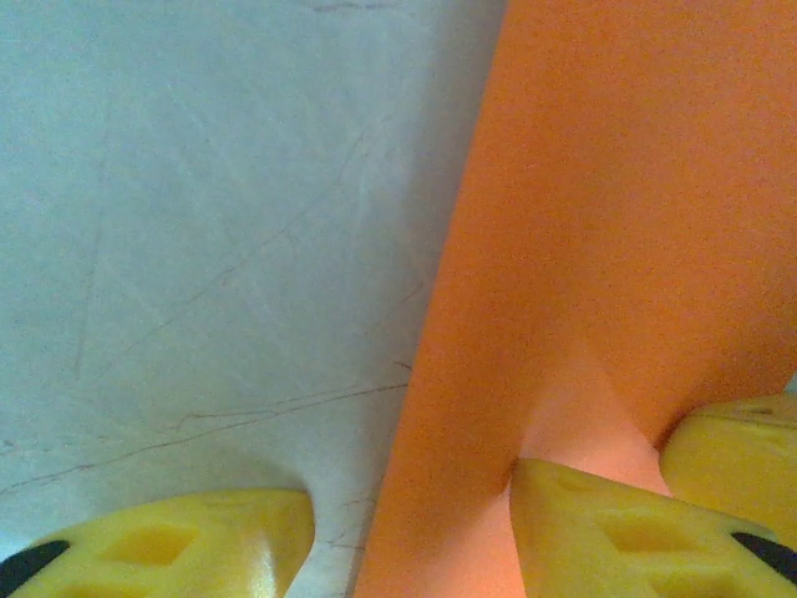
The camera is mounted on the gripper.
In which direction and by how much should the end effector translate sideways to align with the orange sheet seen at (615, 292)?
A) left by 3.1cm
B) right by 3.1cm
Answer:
B
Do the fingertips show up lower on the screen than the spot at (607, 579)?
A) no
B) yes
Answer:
A
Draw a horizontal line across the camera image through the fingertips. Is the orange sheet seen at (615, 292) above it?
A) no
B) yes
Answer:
B
